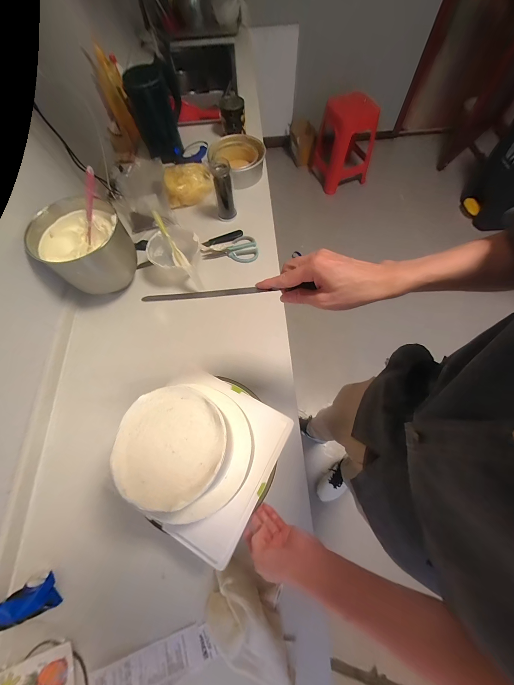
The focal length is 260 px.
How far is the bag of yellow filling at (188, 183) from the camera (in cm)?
95.4
